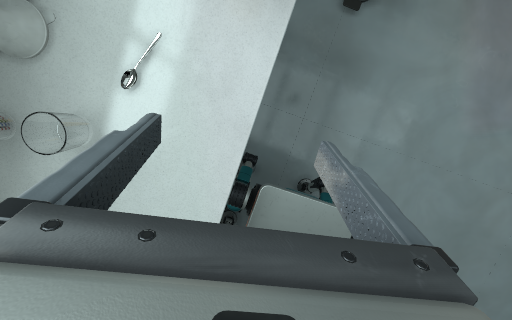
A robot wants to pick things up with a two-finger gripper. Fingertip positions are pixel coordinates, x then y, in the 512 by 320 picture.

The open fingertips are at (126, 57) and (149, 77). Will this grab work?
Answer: Yes

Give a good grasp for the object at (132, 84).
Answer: [[132, 59], [144, 71]]

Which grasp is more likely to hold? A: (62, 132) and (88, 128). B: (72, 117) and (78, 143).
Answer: A

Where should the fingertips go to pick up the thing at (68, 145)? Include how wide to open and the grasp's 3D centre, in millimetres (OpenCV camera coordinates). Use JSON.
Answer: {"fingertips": [[67, 109], [73, 154]], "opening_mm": 86, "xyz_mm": [-361, -54, 491]}

